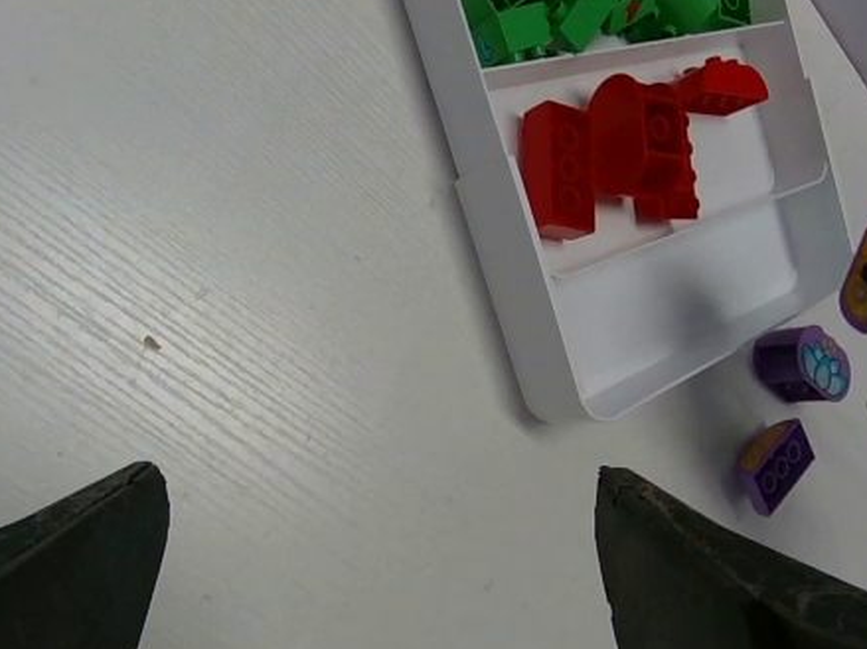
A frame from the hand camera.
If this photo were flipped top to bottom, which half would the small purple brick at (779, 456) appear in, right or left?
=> Right.
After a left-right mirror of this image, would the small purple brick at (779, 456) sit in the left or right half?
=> Left.
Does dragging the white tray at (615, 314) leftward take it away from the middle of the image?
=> No.
